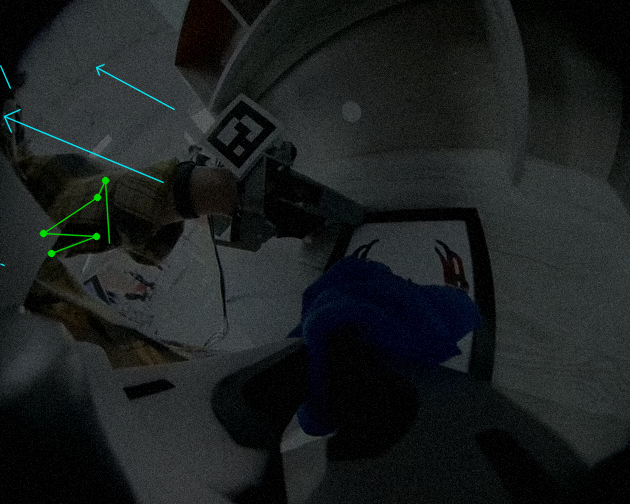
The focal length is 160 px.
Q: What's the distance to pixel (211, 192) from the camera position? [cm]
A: 15.3 cm
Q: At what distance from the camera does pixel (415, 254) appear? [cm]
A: 13.9 cm
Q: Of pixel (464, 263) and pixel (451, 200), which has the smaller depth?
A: pixel (464, 263)
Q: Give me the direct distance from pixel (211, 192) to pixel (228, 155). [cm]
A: 4.9 cm
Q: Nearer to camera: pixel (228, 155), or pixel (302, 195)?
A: pixel (228, 155)
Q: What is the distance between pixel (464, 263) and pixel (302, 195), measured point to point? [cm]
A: 16.7 cm
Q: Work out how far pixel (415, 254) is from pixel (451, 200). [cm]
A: 10.3 cm
